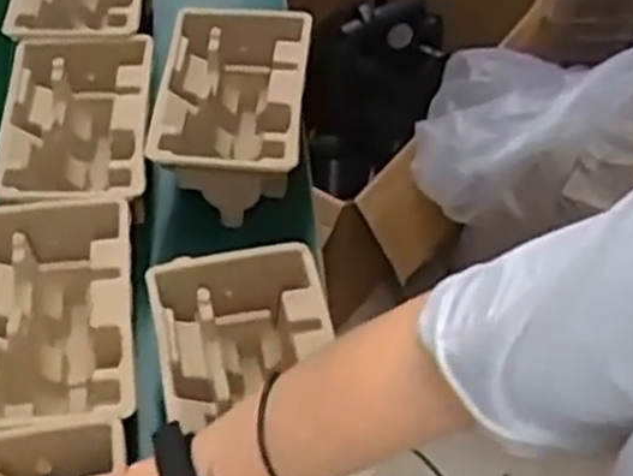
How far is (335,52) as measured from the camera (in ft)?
5.714

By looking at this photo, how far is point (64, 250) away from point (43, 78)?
21.1cm

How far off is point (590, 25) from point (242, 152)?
94.9 cm

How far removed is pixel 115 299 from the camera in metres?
0.695

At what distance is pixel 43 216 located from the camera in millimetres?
772

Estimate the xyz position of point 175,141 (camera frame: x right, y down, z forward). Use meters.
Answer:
(-0.134, -0.090, 0.818)

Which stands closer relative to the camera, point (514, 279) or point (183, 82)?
point (514, 279)

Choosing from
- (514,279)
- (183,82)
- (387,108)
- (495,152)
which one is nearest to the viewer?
(514,279)

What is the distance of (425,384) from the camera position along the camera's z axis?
43.0 centimetres

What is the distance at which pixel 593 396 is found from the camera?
0.354 m

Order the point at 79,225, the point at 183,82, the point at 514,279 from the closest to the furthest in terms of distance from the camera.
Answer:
the point at 514,279 → the point at 79,225 → the point at 183,82

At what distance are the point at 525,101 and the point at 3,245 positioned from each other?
768mm

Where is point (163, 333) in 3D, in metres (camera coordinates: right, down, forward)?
(-0.128, 0.080, 0.709)

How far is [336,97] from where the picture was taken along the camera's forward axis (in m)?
1.730

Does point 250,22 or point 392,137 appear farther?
point 392,137

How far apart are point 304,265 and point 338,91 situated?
1.028m

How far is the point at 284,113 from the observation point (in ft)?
2.843

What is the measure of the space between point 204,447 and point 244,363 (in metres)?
0.299

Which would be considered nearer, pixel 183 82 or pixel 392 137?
pixel 183 82

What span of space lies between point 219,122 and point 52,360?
32.2 centimetres

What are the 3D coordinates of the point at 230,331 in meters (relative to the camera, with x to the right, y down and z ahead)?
(-0.079, 0.084, 0.771)

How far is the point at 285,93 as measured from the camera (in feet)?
2.853

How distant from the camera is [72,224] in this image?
785 mm
